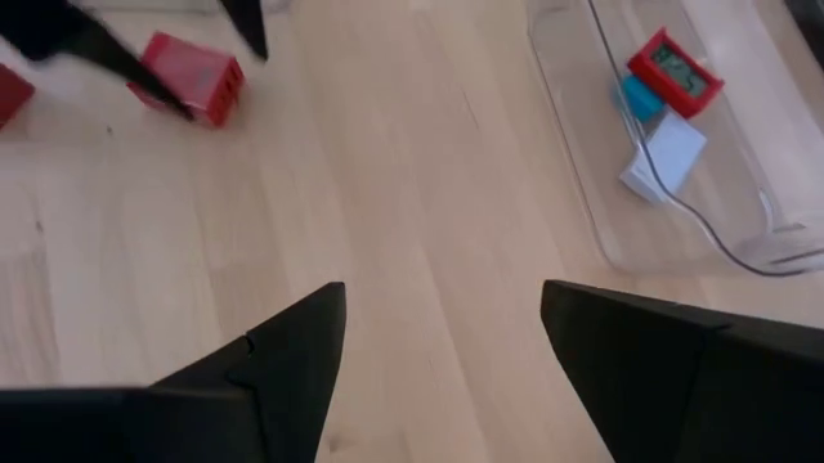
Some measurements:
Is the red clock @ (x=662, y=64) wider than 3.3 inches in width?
Nope.
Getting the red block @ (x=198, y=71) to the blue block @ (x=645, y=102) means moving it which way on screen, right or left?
Right.
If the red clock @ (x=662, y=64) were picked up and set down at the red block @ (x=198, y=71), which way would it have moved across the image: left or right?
Left.
